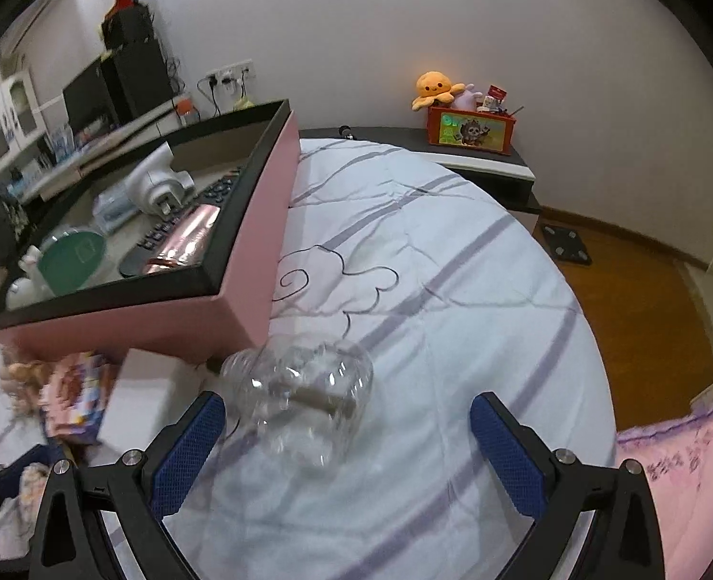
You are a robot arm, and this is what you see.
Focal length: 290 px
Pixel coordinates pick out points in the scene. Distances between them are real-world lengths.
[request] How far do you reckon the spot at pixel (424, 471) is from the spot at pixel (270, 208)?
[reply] Best guess: 149 millimetres.
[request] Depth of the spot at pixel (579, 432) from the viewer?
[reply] I'd say 88 millimetres.
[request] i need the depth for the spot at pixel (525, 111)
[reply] It's roughly 961 millimetres from the lens.
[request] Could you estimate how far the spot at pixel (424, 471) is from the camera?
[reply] Around 88 millimetres.
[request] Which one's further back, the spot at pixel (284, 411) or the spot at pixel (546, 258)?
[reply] Farther: the spot at pixel (546, 258)
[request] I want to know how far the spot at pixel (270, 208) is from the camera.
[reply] I'd say 157 millimetres.
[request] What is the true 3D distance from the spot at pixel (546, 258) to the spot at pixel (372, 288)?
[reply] 115 millimetres
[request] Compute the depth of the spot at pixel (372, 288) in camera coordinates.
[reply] Estimated at 144 millimetres.
